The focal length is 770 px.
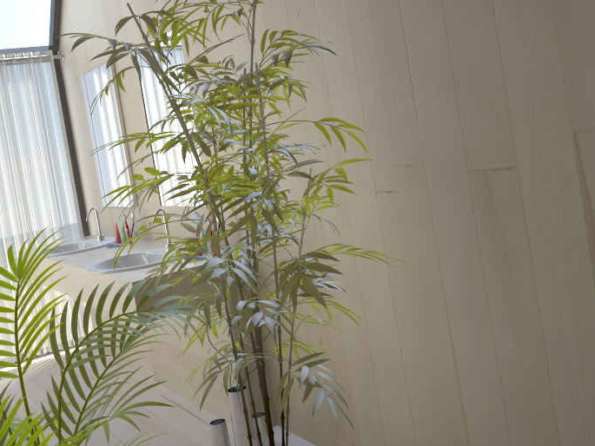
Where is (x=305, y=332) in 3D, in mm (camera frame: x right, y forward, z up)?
(32, 3089, -431)

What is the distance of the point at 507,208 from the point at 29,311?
1198 mm

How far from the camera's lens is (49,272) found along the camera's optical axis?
176 inches

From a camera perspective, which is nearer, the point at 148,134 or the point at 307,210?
the point at 148,134

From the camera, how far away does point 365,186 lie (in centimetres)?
253

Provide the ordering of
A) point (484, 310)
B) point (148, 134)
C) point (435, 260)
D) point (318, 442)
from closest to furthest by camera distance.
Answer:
point (148, 134) < point (484, 310) < point (435, 260) < point (318, 442)

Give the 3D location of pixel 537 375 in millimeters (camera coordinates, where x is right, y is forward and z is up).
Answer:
(626, 2033, -396)

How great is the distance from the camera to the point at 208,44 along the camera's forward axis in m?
3.34

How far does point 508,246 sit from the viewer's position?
202 centimetres

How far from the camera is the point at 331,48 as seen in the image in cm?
253

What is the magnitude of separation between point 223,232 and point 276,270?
0.18 metres

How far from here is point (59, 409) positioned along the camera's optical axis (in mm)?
1883

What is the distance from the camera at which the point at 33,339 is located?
1826 mm

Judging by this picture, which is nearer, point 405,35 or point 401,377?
point 405,35

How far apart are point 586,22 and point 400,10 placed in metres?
0.65

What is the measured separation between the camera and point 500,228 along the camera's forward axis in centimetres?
203

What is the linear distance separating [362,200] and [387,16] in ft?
2.05

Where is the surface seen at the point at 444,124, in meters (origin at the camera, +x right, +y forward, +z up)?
(0.41, 2.13, 0.28)

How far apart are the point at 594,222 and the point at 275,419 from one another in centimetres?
207

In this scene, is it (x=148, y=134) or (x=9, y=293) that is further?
(x=9, y=293)

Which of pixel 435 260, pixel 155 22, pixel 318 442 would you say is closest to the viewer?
pixel 155 22

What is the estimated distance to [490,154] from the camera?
2005mm

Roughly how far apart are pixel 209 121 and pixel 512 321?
97 cm
